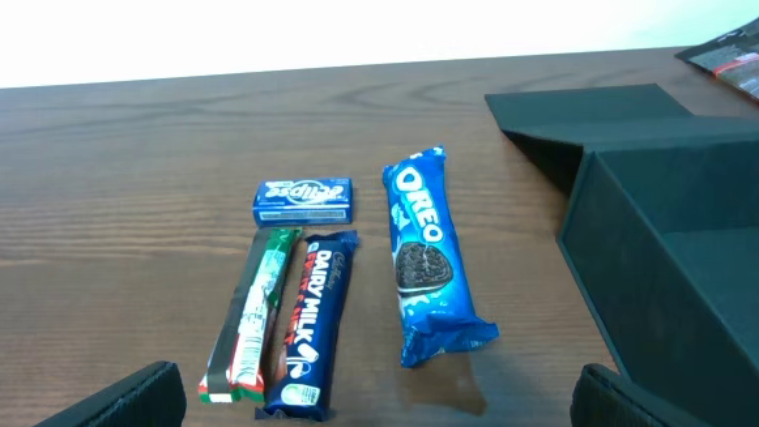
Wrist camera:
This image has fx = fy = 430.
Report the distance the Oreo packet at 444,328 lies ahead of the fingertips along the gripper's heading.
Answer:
11.4 cm
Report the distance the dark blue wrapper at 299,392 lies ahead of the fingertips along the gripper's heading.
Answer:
9.4 cm
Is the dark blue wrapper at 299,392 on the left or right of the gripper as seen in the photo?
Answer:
left
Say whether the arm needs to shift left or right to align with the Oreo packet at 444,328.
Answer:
right
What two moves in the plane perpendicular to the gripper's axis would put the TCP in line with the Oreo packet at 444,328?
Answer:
right by 3.8 cm, down by 7.4 cm
